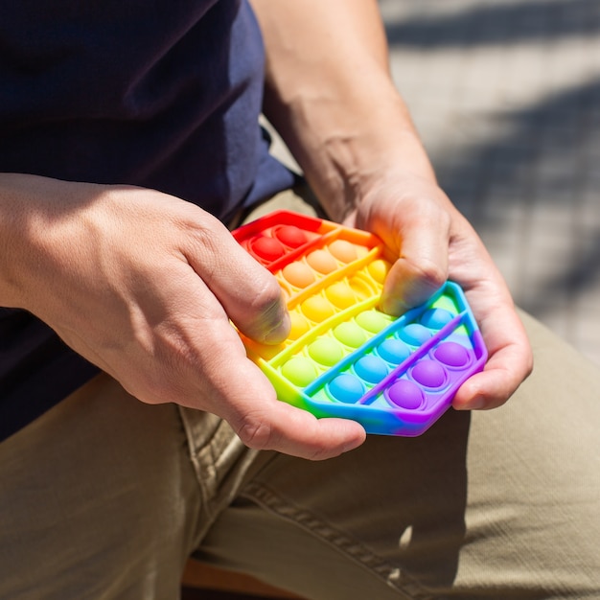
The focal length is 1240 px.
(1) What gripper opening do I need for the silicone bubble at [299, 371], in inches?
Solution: 0.6 inches
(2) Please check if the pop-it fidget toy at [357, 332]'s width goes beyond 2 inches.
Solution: yes
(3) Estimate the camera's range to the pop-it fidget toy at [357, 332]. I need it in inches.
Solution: 22.0 inches
